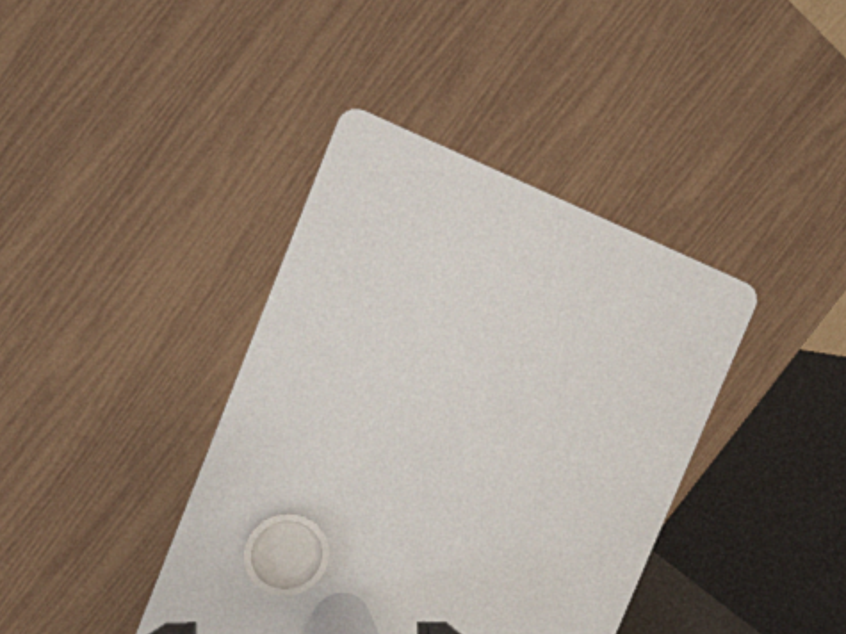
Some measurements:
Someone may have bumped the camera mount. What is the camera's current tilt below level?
77°
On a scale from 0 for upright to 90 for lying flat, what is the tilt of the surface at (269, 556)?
89°
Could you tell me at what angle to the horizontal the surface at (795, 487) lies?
90°
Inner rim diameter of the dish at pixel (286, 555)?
4.4 centimetres
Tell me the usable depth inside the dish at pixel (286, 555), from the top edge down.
0.7 centimetres
